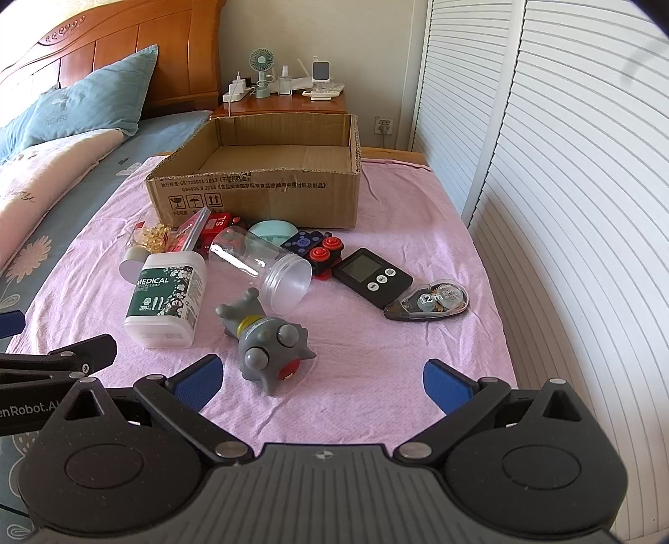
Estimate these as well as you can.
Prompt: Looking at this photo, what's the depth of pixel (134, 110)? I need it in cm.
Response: 85 cm

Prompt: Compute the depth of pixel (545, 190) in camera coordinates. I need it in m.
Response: 0.41 m

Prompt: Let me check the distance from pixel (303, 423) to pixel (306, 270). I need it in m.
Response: 0.13 m

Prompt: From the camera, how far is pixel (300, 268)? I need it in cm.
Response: 27 cm

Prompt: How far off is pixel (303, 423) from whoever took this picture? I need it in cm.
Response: 21 cm

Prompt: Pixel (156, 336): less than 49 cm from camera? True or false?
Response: true

